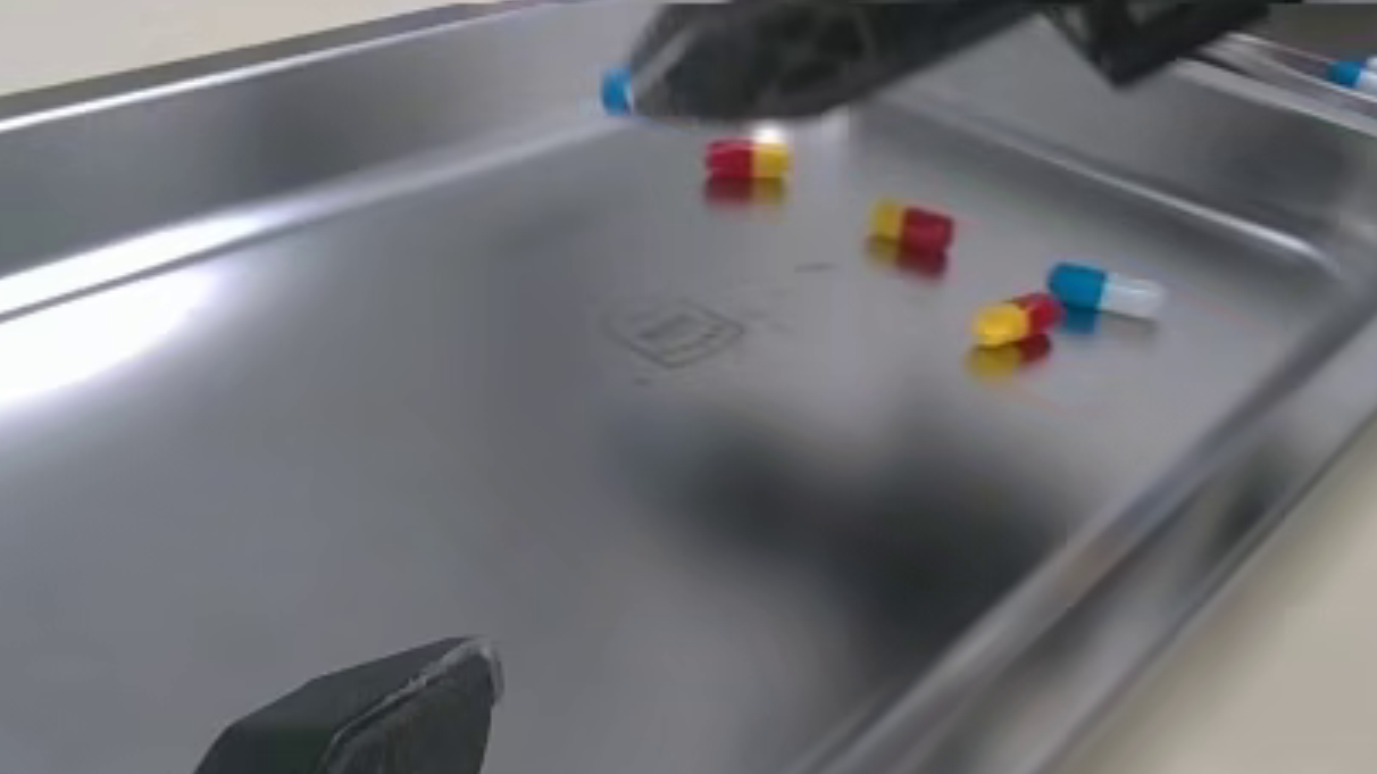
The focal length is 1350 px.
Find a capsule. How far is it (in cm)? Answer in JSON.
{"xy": [1078, 288], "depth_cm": 26.4}
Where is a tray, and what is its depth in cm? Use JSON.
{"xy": [581, 397], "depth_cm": 22.3}
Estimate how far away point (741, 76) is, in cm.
20.4
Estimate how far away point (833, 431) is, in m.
0.222
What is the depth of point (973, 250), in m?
0.282
